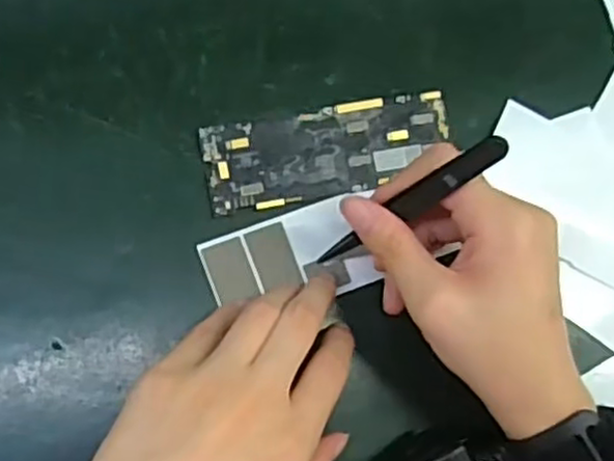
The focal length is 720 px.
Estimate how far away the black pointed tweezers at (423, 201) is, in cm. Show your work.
Edges: (317, 265), (508, 144)
Physical size across the line of sight ≈ 9.6 cm
Size in pixels = sqrt((508 - 317)^2 + (265 - 144)^2) = 226 px
Depth = focal length * physical size / size in pixels = 720 * 9.6 / 226 = 30.6 cm
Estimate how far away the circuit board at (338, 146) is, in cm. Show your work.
Edges: (205, 178), (449, 134)
Physical size across the line of sight ≈ 12.2 cm
Size in pixels = sqrt((449 - 205)^2 + (178 - 134)^2) = 248 px
Depth = focal length * physical size / size in pixels = 720 * 12.2 / 248 = 35.4 cm
